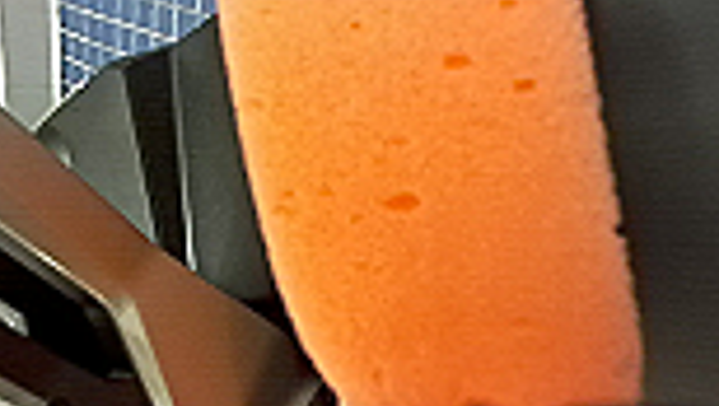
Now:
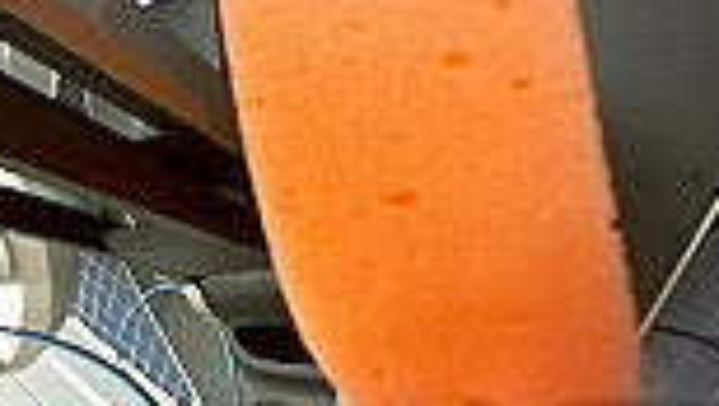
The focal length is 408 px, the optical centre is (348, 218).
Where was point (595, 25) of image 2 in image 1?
[623, 154]
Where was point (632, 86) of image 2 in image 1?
[702, 266]
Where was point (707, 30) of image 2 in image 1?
out of view
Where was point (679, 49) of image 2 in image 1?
out of view
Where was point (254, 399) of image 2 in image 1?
out of view
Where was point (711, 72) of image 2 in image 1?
out of view
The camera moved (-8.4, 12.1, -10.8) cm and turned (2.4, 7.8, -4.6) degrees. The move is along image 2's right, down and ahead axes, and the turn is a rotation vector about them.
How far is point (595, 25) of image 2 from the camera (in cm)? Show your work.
Match in image 1: (623, 154)
Lens distortion: small
Without the rotation = (623, 154) rotated by (-2.4, -7.8, 4.6) degrees = (551, 194)
Shift in y = 194 − 25 = 169 px
Pixels from centre = 194 − 218 = -24 px
Depth = (focal length × move down − pixels from centre × move ahead) ÷ shift = (408 × 12.1 − (-24) × (-10.8)) ÷ 169 = (4936.8 − 259.2) ÷ 169 = 4677.6 ÷ 169 = 27.7 cm
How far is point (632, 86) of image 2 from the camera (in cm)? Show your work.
Match in image 1: (702, 266)
Lens distortion: small
Without the rotation = (702, 266) rotated by (-2.4, -7.8, 4.6) degrees = (611, 302)
Shift in y = 302 − 86 = 216 px
Pixels from centre = 302 − 218 = 84 px
Depth = (focal length × move down − pixels from centre × move ahead) ÷ shift = (408 × 12.1 − 84 × (-10.8)) ÷ 216 = (4936.8 − (-907.2)) ÷ 216 = 5844 ÷ 216 = 27.1 cm
